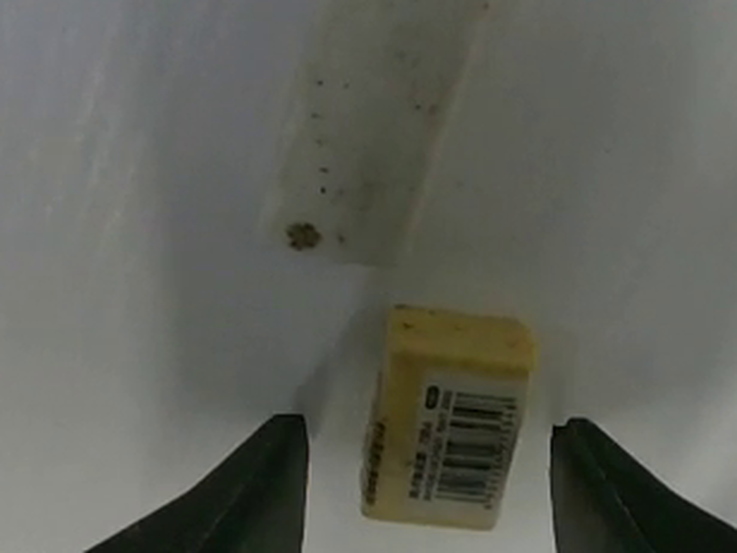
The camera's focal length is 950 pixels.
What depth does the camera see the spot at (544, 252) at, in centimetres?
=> It's about 13.7 centimetres away.
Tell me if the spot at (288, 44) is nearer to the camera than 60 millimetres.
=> no
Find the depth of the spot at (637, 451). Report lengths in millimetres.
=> I'd estimate 154 millimetres.
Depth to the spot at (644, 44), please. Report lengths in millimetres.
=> Depth: 122 millimetres.
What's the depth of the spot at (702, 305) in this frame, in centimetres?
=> 14.0 centimetres from the camera.
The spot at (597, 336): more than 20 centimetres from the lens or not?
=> no
